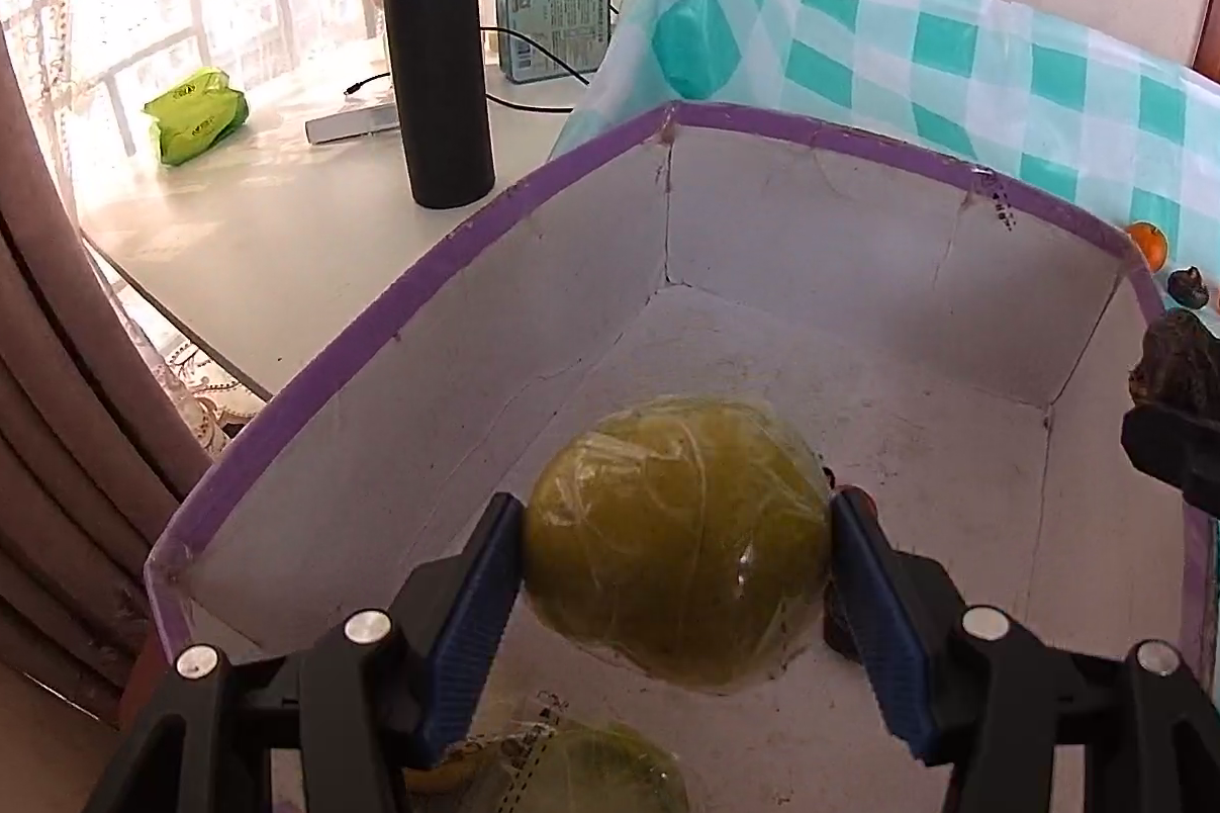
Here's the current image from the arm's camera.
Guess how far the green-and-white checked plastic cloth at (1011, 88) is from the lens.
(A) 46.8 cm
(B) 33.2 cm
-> A
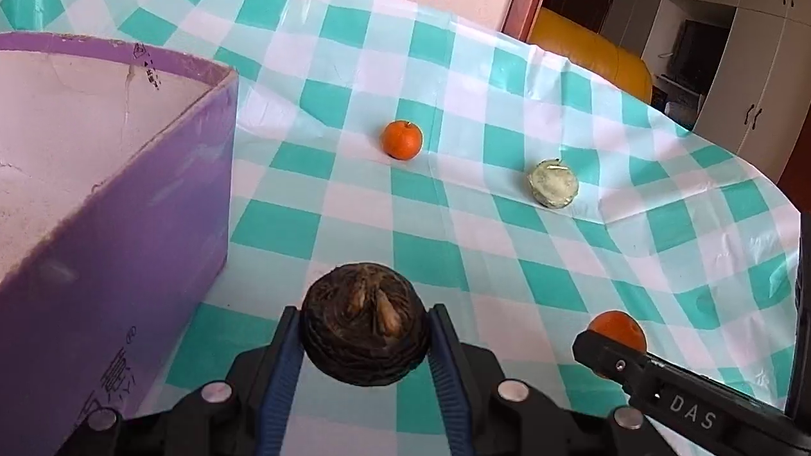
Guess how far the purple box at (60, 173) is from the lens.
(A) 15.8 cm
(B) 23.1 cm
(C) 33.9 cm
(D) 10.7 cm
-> B
